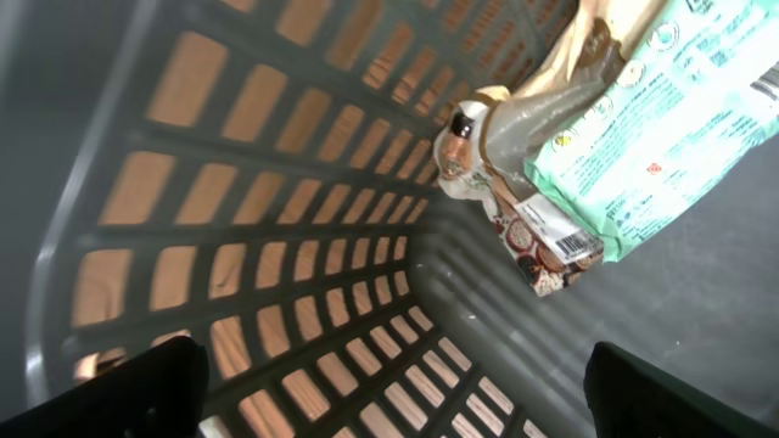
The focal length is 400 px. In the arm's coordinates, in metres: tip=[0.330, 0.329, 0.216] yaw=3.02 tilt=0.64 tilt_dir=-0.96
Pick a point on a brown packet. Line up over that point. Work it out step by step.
Brown packet: at (541, 242)
Where the gripper would land: (515, 272)
Gap right in the picture ≈ 0.018 m
Gap up in the picture ≈ 0.022 m
Picture right, in the arm's axes = (cos(yaw), sin(yaw)) = (cos(3.02), sin(3.02)) = (-0.993, 0.121)
Picture up, in the arm's axes = (-sin(yaw), cos(yaw)) = (-0.121, -0.993)
Move = gap right * picture right + gap up * picture up = 0.018 * (-0.993, 0.121) + 0.022 * (-0.121, -0.993) = (-0.021, -0.020) m
New position = tip + move = (0.330, 0.329) + (-0.021, -0.020) = (0.309, 0.309) m
Length of the move = sqrt((-0.021)^2 + (-0.020)^2) = 0.029 m
Lined up already (within 0.02 m)? 0.029 >= 0.02, so no
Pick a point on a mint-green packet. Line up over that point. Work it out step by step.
Mint-green packet: at (656, 108)
Where the gripper would land: (515, 272)
Gap right in the picture ≈ 0.072 m
Gap up in the picture ≈ 0.086 m
Picture right, in the arm's axes = (cos(yaw), sin(yaw)) = (cos(3.02), sin(3.02)) = (-0.993, 0.121)
Picture up, in the arm's axes = (-sin(yaw), cos(yaw)) = (-0.121, -0.993)
Move = gap right * picture right + gap up * picture up = 0.072 * (-0.993, 0.121) + 0.086 * (-0.121, -0.993) = (-0.082, -0.077) m
New position = tip + move = (0.330, 0.329) + (-0.082, -0.077) = (0.248, 0.252) m
Length of the move = sqrt((-0.082)^2 + (-0.077)^2) = 0.112 m
Lined up already (within 0.02 m)? 0.112 >= 0.02, so no
